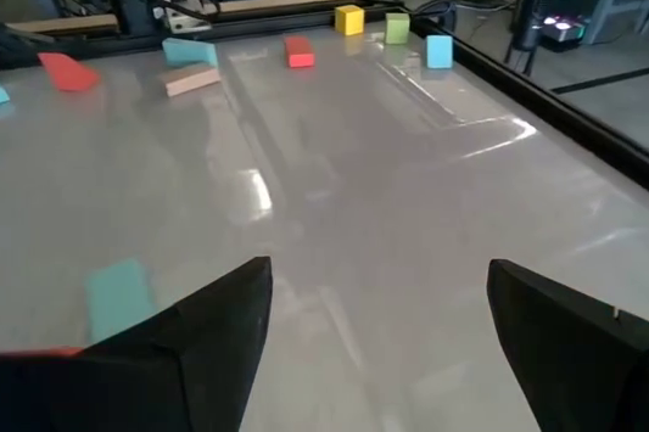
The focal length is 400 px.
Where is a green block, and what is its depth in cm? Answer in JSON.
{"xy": [397, 20], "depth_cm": 52.3}
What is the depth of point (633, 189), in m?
0.32
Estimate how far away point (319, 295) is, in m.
0.24
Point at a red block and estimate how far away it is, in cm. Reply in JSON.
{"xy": [72, 77], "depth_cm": 42.4}
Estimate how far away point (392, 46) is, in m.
0.53
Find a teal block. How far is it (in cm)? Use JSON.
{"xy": [121, 306], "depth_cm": 21.9}
